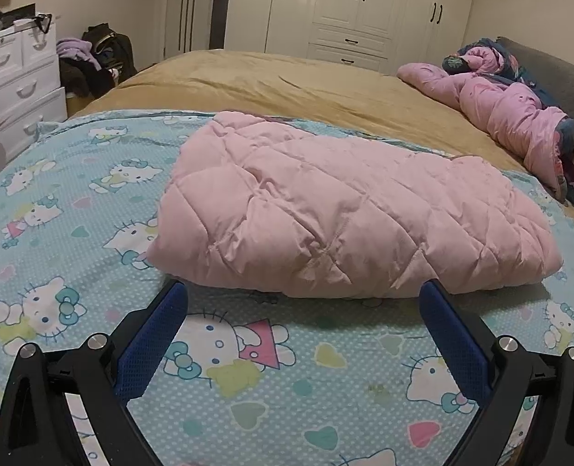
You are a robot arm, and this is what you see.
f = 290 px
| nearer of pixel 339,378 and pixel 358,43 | pixel 339,378 |
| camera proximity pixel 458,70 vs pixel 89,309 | pixel 89,309 |
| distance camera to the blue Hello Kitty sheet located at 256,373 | 22.8 cm |
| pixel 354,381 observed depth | 23.2 cm |
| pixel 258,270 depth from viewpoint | 24.0 cm |
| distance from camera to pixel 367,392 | 22.4 cm |
